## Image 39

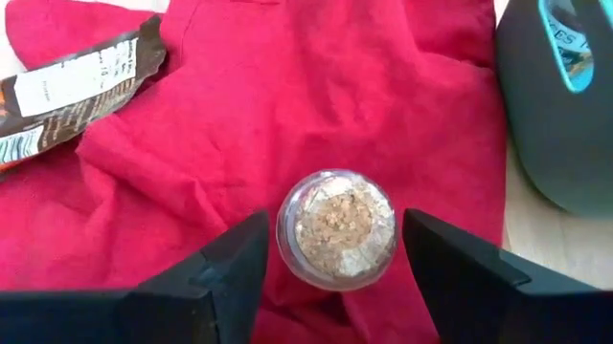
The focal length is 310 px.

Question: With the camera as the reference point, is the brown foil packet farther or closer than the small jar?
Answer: Farther.

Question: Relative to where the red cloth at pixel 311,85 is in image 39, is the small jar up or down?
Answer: Down.

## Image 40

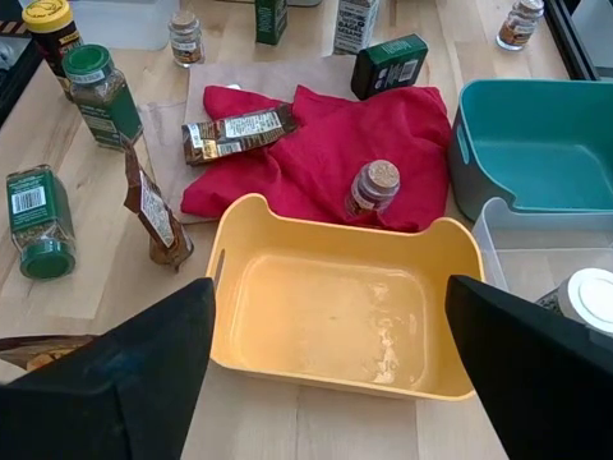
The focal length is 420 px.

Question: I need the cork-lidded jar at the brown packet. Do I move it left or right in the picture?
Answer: Left.

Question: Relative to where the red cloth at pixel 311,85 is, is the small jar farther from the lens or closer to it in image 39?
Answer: Closer.

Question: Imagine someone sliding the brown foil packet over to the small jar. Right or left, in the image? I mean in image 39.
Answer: Right.

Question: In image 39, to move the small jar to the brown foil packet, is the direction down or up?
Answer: Up.

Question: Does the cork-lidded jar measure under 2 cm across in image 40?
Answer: No.

